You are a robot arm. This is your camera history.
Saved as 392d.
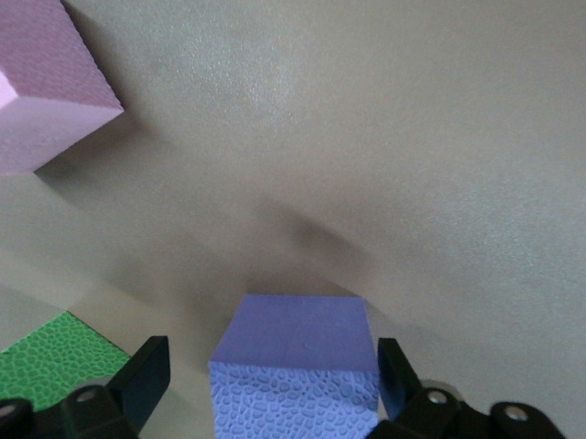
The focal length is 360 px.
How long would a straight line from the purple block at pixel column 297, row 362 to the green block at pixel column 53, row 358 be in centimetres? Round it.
13 cm
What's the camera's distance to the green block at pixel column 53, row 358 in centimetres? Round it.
17 cm
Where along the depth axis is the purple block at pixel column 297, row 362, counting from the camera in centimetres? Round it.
13 cm
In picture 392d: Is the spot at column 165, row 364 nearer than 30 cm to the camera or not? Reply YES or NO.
YES
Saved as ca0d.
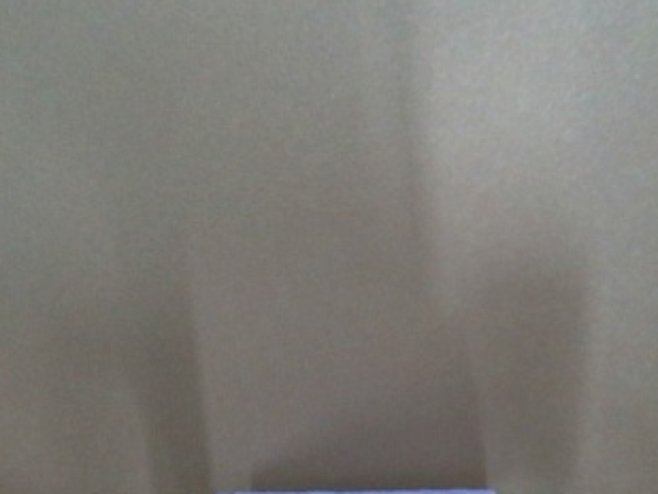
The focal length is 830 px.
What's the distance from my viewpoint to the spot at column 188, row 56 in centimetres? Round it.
17 cm
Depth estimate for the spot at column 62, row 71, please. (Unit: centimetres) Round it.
17 cm
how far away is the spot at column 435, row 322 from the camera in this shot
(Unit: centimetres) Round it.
17 cm
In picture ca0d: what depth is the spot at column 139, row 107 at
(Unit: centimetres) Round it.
17 cm
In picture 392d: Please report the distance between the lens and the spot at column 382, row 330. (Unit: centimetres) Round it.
18 cm
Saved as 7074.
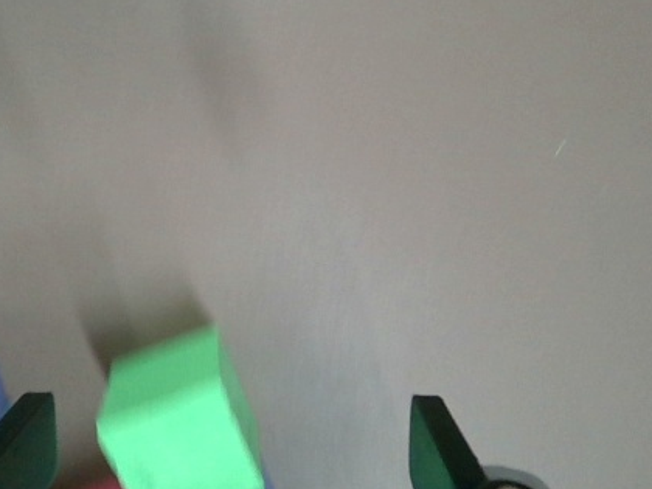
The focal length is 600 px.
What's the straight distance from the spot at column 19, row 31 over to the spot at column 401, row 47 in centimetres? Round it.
19 cm
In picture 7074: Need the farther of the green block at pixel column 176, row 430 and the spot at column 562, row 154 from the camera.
The spot at column 562, row 154
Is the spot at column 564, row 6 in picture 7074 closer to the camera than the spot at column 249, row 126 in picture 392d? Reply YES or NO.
NO
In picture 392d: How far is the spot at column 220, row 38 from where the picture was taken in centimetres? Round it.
16 cm
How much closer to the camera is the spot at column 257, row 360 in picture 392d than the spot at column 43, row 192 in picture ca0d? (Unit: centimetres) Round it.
5 cm
